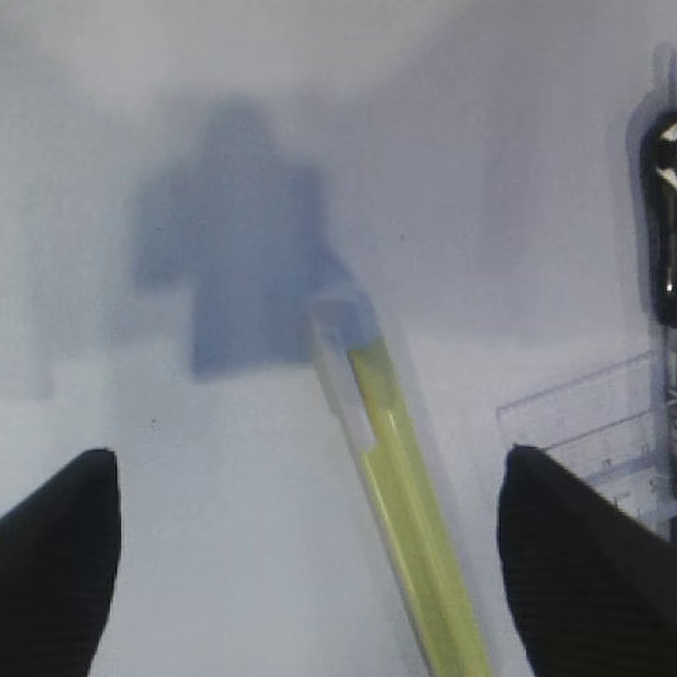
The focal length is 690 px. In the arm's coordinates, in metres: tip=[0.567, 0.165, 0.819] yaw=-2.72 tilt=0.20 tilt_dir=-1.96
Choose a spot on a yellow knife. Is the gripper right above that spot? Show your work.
Yellow knife: at (402, 488)
Going straight down, the gripper lands at: (282, 410)
Gap right in the picture ~ 0.027 m
Gap up in the picture ~ -0.018 m
Picture right, in the arm's axes = (cos(yaw), sin(yaw)) = (cos(-2.72), sin(-2.72)) = (-0.912, -0.409)
Picture up, in the arm's axes = (-sin(yaw), cos(yaw)) = (0.409, -0.912)
Move = gap right * picture right + gap up * picture up = 0.027 * (-0.912, -0.409) + (-0.018) * (0.409, -0.912) = (-0.032, 0.005) m
Goal = tip + move = (0.567, 0.165) + (-0.032, 0.005) = (0.535, 0.170) m
Length of the move = sqrt((-0.032)**2 + 0.005**2) = 0.032 m
Lined up (within 0.02 m)? 0.032 >= 0.02, so no
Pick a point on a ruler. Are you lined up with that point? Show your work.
Ruler: at (622, 436)
Going straight down, the gripper lands at: (282, 410)
Gap right in the picture ~ 0.085 m
Gap up in the picture ~ -0.011 m
Picture right, in the arm's axes = (cos(yaw), sin(yaw)) = (cos(-2.72), sin(-2.72)) = (-0.912, -0.409)
Picture up, in the arm's axes = (-sin(yaw), cos(yaw)) = (0.409, -0.912)
Move = gap right * picture right + gap up * picture up = 0.085 * (-0.912, -0.409) + (-0.011) * (0.409, -0.912) = (-0.082, -0.025) m
Goal = tip + move = (0.567, 0.165) + (-0.082, -0.025) = (0.485, 0.140) m
Length of the move = sqrt((-0.082)**2 + (-0.025)**2) = 0.086 m
Lined up (within 0.02 m)? 0.086 >= 0.02, so no
